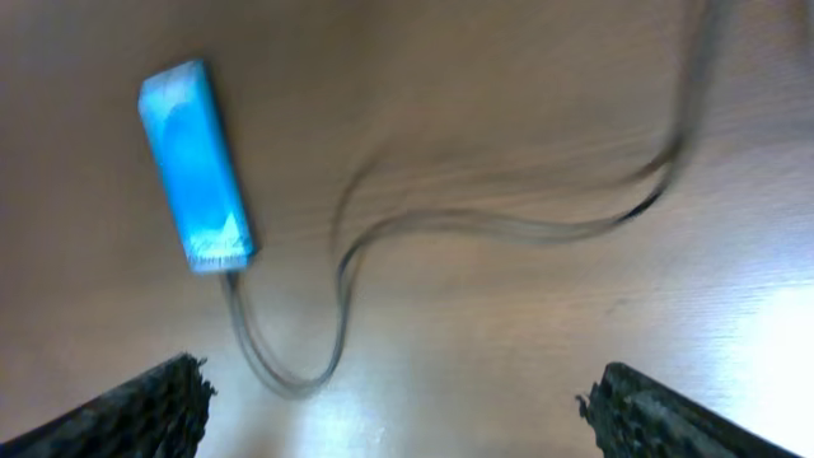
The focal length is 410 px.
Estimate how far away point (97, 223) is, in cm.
42.2
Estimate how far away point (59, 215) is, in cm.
44.3
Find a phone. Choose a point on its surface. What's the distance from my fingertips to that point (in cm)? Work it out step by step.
Where the fingertips would meet: pixel (402, 379), depth: about 9.5 cm
Phone: pixel (176, 101), depth: about 32.7 cm
Forward = object depth - fingertip depth = 32.7 - 9.5 = 23.2 cm
Right of the fingertips: about -18.1 cm
Down from the fingertips: about -13.6 cm
Straight-line distance = sqrt(forward^2 + right^2 + down^2) = sqrt(23.2^2 + (-18.1)^2 + (-13.6)^2) = 32.4 cm
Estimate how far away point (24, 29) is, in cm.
39.1
